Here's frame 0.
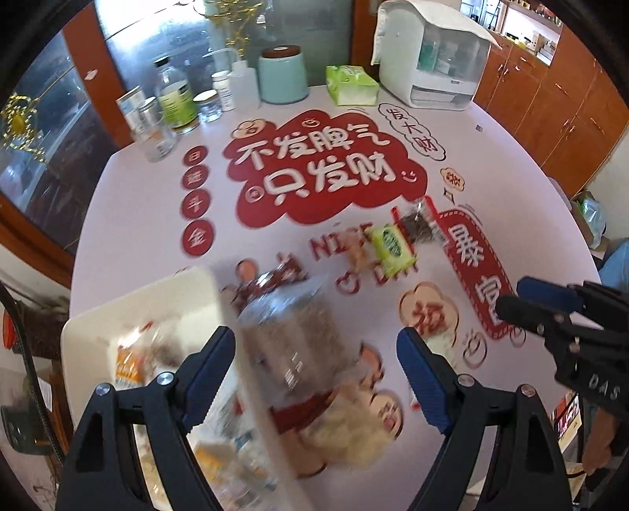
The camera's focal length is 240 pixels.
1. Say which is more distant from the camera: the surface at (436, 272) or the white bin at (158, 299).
The surface at (436, 272)
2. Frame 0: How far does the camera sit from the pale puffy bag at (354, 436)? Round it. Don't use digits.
Nineteen centimetres
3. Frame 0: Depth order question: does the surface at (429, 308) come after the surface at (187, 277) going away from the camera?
Yes
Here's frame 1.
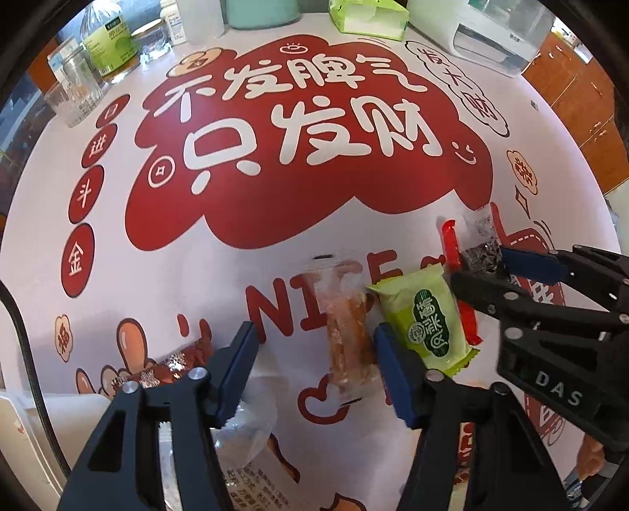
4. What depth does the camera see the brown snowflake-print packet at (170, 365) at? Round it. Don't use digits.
Eleven centimetres
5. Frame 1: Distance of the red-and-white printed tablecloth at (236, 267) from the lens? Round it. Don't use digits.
Thirteen centimetres
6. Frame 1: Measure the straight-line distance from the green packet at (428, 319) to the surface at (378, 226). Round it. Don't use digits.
Six centimetres
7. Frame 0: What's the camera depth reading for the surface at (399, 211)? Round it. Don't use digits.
Thirty-three centimetres
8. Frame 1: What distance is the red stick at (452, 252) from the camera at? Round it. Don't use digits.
Thirteen centimetres
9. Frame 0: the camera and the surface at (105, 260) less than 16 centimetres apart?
No
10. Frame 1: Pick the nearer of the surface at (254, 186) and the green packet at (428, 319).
The green packet at (428, 319)
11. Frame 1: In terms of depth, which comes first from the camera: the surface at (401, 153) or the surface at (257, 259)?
The surface at (257, 259)
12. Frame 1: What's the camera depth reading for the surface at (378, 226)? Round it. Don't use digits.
Fourteen centimetres
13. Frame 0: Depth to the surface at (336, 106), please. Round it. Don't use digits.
Forty-six centimetres
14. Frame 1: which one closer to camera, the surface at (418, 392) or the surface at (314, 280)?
The surface at (418, 392)
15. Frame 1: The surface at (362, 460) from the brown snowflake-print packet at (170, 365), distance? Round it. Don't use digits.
Twelve centimetres
